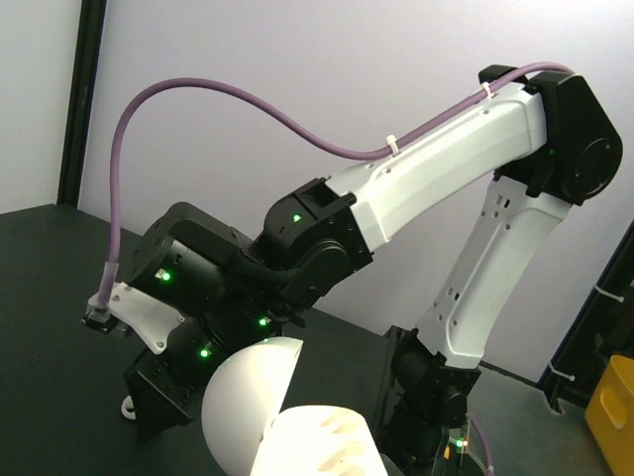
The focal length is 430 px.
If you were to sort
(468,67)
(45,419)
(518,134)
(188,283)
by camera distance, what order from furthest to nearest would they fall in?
(468,67)
(45,419)
(518,134)
(188,283)

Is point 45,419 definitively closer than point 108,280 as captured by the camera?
No

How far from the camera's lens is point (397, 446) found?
48.2 cm

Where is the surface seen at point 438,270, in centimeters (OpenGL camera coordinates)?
(21.5, -5.7, -76.6)

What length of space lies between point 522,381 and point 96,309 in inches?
28.52

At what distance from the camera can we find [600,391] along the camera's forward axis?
0.665 meters

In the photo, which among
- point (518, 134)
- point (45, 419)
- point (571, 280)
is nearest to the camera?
point (518, 134)

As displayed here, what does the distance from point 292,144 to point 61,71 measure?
0.440 meters

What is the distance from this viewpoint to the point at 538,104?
13.35 inches

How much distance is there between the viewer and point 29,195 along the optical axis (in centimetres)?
80.5

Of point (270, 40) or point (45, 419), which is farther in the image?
point (270, 40)

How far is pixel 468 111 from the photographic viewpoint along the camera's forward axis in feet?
1.145

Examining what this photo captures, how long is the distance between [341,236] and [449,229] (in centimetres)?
47.3

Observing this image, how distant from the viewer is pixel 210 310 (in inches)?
12.54

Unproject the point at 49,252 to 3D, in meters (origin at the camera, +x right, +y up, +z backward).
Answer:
(-0.424, -0.023, -0.677)

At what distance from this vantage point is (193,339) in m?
0.336

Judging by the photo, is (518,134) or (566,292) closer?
(518,134)

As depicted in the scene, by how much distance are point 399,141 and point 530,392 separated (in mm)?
600

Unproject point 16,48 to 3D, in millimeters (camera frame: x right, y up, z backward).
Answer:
(-477, 301, -679)

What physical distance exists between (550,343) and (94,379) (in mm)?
713

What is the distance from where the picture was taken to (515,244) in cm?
39.8

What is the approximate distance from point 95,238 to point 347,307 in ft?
1.564

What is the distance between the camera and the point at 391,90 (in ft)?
2.289
